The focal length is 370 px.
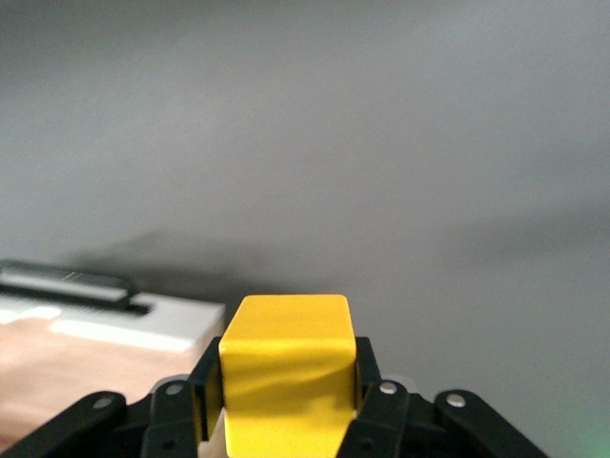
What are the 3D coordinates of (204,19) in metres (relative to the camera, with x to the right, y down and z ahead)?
(-0.116, -0.238, 0.413)

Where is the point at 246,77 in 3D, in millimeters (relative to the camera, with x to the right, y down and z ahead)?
(-71, -177, 426)

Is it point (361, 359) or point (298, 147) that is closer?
point (361, 359)

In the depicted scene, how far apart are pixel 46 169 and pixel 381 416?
549 millimetres

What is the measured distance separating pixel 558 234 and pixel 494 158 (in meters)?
0.12

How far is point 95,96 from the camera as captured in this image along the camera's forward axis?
451mm

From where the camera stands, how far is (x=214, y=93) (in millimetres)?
435

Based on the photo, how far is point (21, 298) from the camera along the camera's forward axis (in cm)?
38.2

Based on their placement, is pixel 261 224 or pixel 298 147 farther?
pixel 261 224

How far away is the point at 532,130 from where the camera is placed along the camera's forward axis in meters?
0.41

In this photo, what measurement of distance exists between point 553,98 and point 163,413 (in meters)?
0.47

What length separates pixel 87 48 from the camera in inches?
17.13

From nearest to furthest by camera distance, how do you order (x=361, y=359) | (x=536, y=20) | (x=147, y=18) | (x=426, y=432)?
1. (x=426, y=432)
2. (x=361, y=359)
3. (x=536, y=20)
4. (x=147, y=18)

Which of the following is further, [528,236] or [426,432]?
[528,236]

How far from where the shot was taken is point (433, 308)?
1.591 ft

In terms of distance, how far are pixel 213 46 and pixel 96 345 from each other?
0.37m

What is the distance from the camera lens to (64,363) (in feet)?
1.45

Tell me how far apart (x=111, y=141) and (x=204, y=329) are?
0.28 meters

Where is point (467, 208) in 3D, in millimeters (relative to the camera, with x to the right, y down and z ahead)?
(193, -26, 443)

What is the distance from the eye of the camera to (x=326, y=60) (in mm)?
412

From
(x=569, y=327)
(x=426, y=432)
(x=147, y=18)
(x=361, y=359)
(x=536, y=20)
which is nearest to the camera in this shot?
(x=426, y=432)

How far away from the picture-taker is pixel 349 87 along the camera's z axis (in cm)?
41.8

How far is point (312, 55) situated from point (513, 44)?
8.47 inches
